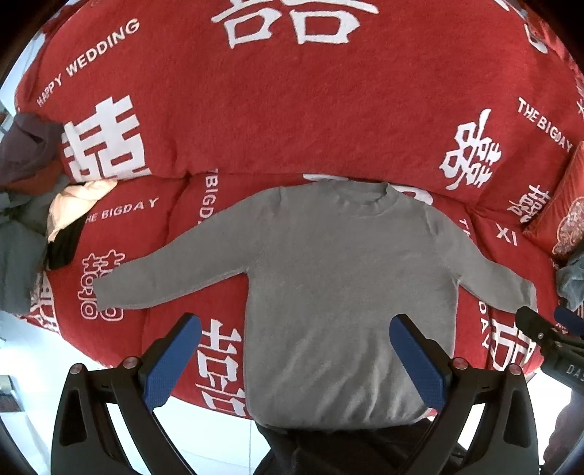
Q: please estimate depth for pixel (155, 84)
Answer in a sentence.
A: The camera's distance to pixel (155, 84) comes out to 29 cm.
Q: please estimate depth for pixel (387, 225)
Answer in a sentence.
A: The camera's distance to pixel (387, 225) comes out to 43 cm.
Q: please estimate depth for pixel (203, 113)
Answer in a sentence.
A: The camera's distance to pixel (203, 113) comes out to 34 cm.
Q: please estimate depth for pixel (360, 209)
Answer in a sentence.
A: The camera's distance to pixel (360, 209) comes out to 45 cm.
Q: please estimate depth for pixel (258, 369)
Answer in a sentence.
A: The camera's distance to pixel (258, 369) comes out to 34 cm.
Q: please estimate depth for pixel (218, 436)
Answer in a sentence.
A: The camera's distance to pixel (218, 436) comes out to 66 cm.
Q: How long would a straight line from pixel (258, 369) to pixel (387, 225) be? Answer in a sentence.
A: A string stretched from pixel (258, 369) to pixel (387, 225) would measure 37 cm.
